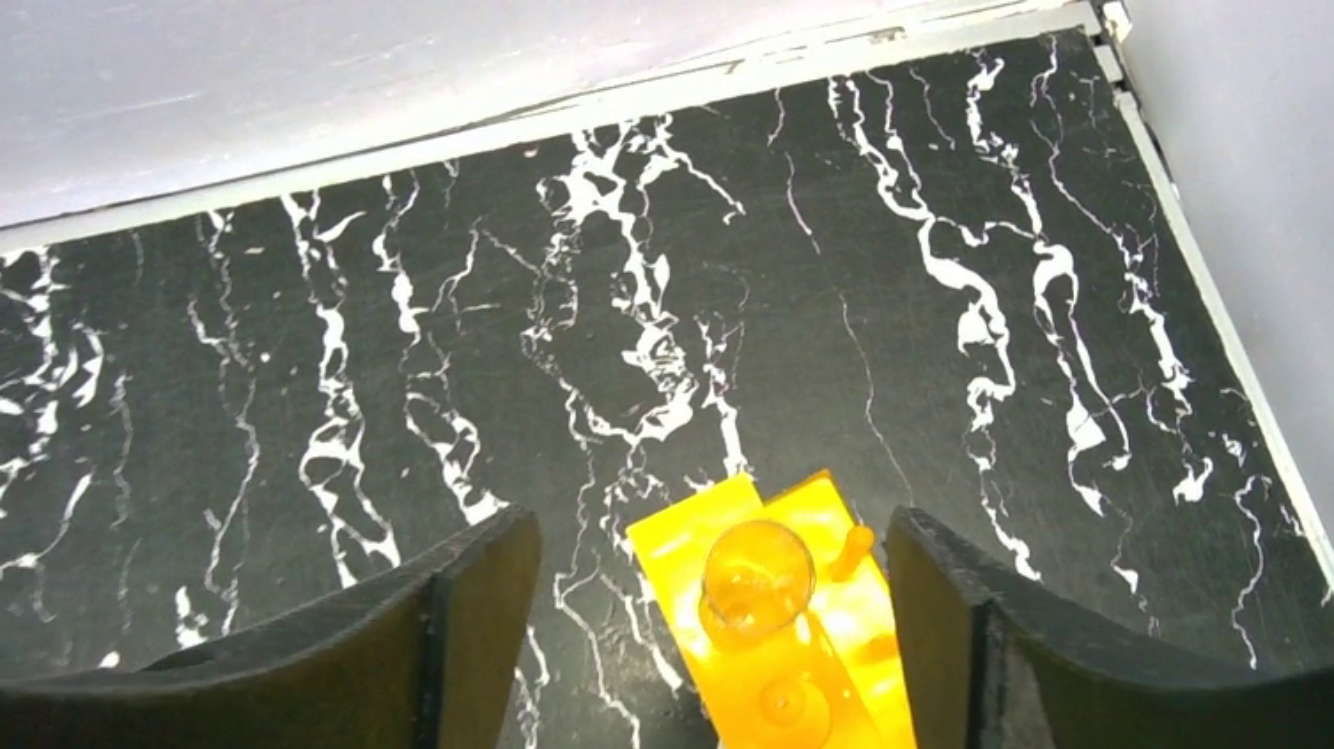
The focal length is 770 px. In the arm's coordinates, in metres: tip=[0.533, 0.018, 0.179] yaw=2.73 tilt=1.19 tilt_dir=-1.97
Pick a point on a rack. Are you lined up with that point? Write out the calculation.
Rack: at (829, 744)
Where the gripper would land if lowered straight down: (727, 571)
Offset right in the picture ≈ 0.026 m
Offset up in the picture ≈ -0.045 m
Picture right, in the arm's axes = (cos(yaw), sin(yaw)) = (cos(2.73), sin(2.73)) = (-0.916, 0.400)
Picture up, in the arm's axes = (-sin(yaw), cos(yaw)) = (-0.400, -0.916)
Move = offset right × picture right + offset up × picture up = 0.026 × (-0.916, 0.400) + (-0.045) × (-0.400, -0.916) = (-0.006, 0.052) m
Target = tip + move = (0.533, 0.018) + (-0.006, 0.052) = (0.527, 0.070) m
Length of the move = √((-0.006)² + 0.052²) = 0.052 m
Lined up (within 0.02 m)? 0.052 ≥ 0.02, so no
